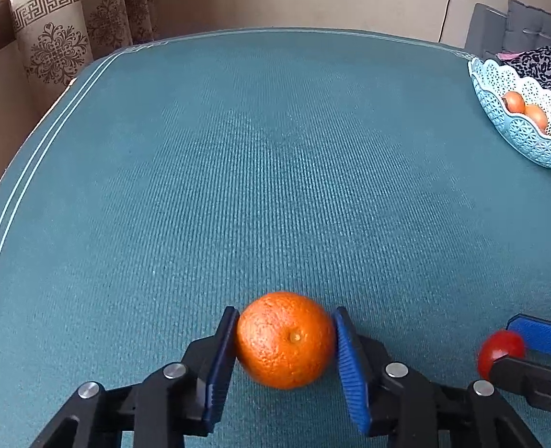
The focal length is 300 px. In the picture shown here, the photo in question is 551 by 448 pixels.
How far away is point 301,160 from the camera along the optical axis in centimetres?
20.9

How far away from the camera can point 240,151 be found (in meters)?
0.212

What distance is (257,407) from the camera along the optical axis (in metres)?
0.112

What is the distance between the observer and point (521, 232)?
17.6cm

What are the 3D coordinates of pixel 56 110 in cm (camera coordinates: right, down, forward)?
(-26.7, -14.2, 26.8)

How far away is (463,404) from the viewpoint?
2.30 inches

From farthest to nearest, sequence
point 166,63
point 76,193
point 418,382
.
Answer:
point 166,63 > point 76,193 > point 418,382

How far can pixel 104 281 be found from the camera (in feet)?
0.479

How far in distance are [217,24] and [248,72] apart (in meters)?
1.200

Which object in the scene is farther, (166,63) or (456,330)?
(166,63)

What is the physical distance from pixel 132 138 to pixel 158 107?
2.03 inches

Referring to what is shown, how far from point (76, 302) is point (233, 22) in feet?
4.789

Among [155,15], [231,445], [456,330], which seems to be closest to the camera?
[231,445]

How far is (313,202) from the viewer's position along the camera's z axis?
185 millimetres

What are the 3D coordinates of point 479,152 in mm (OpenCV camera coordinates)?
(201, -75, 236)

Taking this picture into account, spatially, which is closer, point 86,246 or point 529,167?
point 86,246

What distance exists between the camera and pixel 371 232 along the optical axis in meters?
0.172

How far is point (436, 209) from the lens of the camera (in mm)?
186

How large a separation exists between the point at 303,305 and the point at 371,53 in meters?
0.424

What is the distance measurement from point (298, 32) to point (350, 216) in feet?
1.364

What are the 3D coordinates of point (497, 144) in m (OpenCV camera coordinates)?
(0.242, -0.091, 0.249)

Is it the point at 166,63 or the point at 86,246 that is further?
the point at 166,63

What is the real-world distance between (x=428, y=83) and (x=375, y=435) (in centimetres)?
40.4
